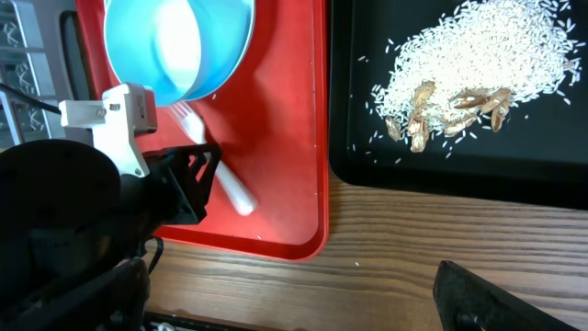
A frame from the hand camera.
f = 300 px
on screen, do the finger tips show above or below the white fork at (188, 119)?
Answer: Below
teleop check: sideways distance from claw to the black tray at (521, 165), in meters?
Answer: Right: 0.195 m
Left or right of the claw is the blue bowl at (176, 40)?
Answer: Left
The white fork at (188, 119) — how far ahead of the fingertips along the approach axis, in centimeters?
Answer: 26.6 cm
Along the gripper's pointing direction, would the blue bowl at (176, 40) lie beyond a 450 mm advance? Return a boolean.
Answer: False
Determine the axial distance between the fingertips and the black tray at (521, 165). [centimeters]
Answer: 15.8 cm
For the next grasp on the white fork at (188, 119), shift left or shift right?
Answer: Left
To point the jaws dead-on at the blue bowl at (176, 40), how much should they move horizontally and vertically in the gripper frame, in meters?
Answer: Left: 0.129 m and up: 0.060 m
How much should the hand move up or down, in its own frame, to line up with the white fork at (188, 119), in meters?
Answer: Down: 0.026 m
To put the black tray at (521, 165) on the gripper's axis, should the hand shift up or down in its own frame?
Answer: Down
